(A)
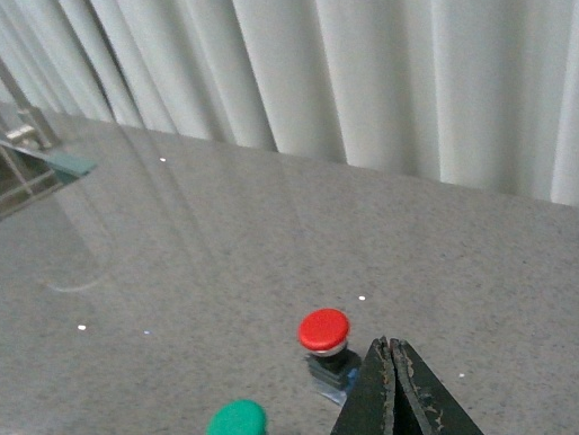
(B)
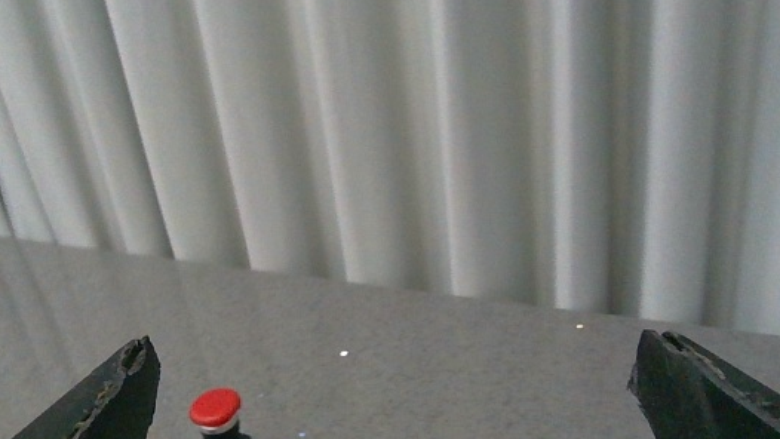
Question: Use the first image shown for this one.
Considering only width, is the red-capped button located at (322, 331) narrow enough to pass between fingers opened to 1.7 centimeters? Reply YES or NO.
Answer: NO.

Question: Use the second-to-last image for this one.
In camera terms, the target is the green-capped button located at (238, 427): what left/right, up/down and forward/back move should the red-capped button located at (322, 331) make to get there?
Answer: Left: 4.9 centimeters, down: 5.0 centimeters, back: 4.6 centimeters.

